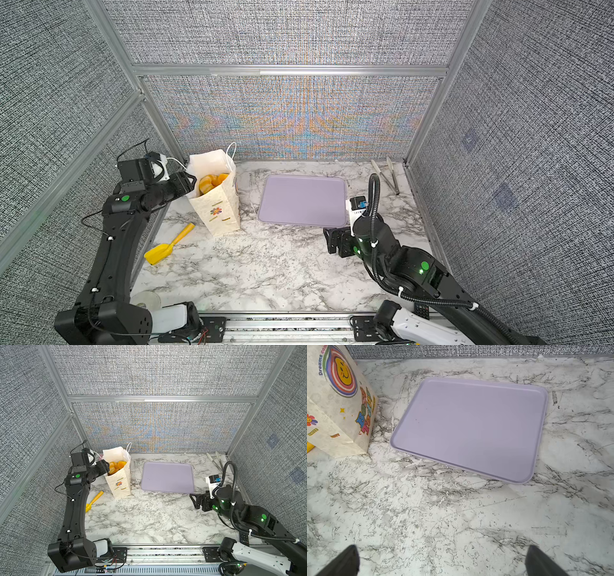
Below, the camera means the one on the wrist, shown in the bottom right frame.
distant one of the paper bag near <308, 393>, the flat lilac tray near <472, 426> ... the flat lilac tray
physical length of the flat lilac tray near <472, 426> ... 38.7 centimeters
